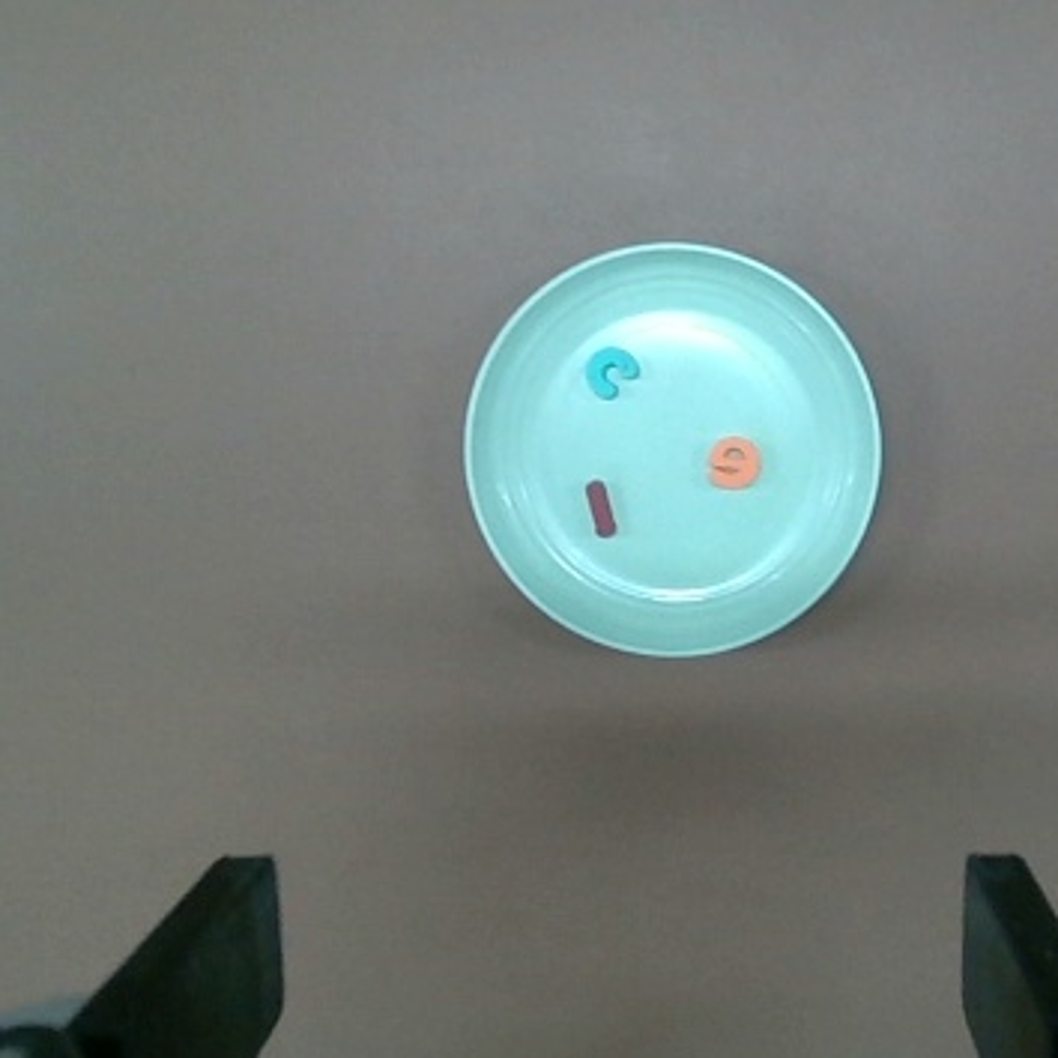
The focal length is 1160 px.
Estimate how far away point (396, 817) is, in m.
0.59
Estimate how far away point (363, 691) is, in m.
0.59
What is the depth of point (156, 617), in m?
0.59
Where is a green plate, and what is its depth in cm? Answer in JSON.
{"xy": [766, 351], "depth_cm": 56.4}
